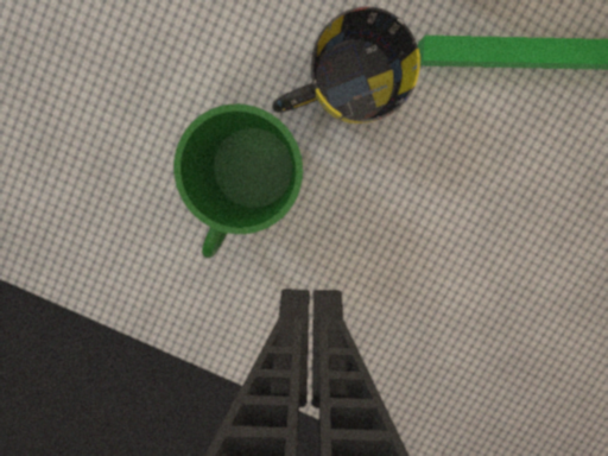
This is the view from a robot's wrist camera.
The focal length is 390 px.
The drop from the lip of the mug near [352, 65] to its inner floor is 58 millimetres.
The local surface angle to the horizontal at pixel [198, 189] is 87°.
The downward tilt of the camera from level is 80°.
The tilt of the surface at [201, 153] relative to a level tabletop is 87°.
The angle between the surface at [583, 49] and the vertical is 90°.
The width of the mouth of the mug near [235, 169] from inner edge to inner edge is 82 millimetres.
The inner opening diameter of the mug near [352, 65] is 78 millimetres.
